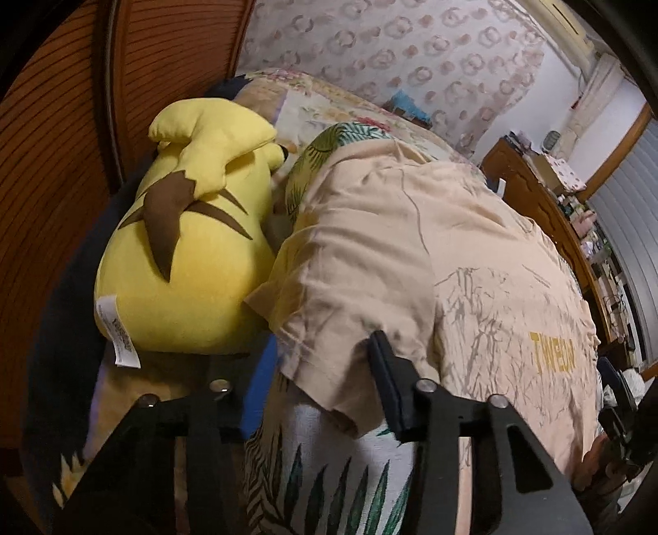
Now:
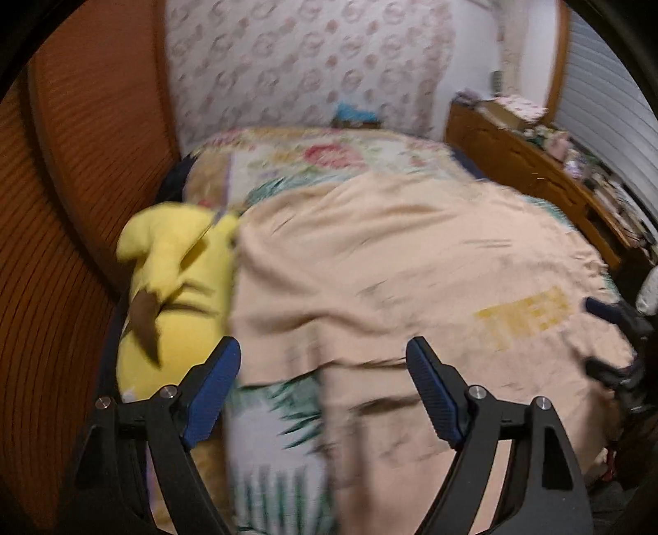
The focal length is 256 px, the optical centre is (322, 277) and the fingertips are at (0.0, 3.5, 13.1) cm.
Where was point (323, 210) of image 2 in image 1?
[423, 175]
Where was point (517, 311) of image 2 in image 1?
[550, 346]
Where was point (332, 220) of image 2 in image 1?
[431, 189]
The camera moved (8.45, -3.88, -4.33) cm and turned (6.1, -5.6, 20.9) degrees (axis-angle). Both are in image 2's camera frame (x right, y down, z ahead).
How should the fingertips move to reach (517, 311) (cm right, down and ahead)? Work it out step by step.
Same point in image 1: (550, 346)
Lens distortion: too large to triangulate
Estimated depth ≈ 20.5 cm
Right of the camera ≈ 20.2 cm
Down from the camera ≈ 3.5 cm
From the fingertips = (right, down, depth) − fingertips = (20.2, 3.5, 20.5) − (0.0, 3.5, 13.1) = (20.2, 0.0, 7.4) cm
Would closing now pinch that exact spot? no
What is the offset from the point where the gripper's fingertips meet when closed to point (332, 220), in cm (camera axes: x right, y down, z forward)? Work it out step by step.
Same point in image 1: (431, 189)
Lens distortion: too large to triangulate
Estimated depth ≈ 26.6 cm
Right of the camera = (x − centre x) × depth ÷ focal length = (332 − 322) × 26.6 ÷ 256 = 1.0 cm
Down from the camera = (y − centre y) × depth ÷ focal length = (220 − 277) × 26.6 ÷ 256 = -5.9 cm
From the fingertips = (right, down, depth) − fingertips = (1.0, -5.9, 26.6) − (0.0, 3.5, 13.1) = (1.0, -9.4, 13.5) cm
Would closing now pinch that exact spot? no
